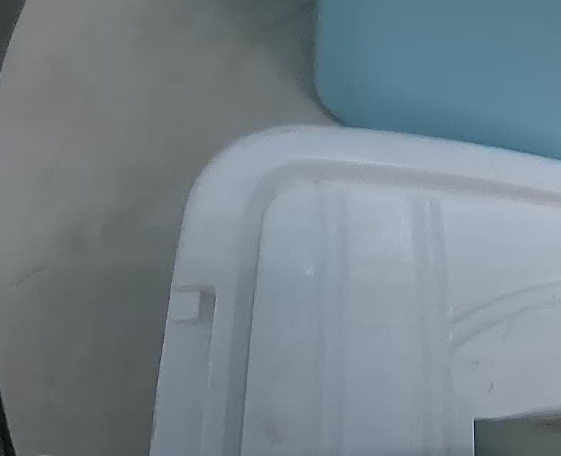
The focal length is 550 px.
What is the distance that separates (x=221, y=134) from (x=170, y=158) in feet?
0.08

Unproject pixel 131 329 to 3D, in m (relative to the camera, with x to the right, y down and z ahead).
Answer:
(-0.051, 0.034, 0.179)

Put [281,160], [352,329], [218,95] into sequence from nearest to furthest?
[352,329], [281,160], [218,95]

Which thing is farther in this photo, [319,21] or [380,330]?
[319,21]

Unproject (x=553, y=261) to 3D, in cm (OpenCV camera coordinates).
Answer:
(10.5, 0.9, 19.3)

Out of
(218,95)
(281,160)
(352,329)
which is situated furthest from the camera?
(218,95)

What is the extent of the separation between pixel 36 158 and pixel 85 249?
5.4 centimetres

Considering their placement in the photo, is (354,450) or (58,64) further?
(58,64)

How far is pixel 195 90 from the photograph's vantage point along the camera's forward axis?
9.42 inches

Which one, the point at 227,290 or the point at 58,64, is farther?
the point at 58,64

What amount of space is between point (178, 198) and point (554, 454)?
0.539ft

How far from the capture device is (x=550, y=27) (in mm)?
157

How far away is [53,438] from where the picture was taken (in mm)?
156

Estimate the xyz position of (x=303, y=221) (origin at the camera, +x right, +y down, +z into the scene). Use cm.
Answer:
(0.8, -0.2, 19.1)

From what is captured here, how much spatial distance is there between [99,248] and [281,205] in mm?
68

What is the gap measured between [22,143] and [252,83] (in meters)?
0.10

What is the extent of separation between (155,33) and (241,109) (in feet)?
0.23

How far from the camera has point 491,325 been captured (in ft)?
0.58

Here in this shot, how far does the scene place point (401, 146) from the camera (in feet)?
0.67

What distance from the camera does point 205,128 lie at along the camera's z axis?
227mm

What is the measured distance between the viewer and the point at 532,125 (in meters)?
0.20

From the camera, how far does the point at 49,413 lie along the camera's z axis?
0.16m

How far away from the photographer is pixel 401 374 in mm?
166
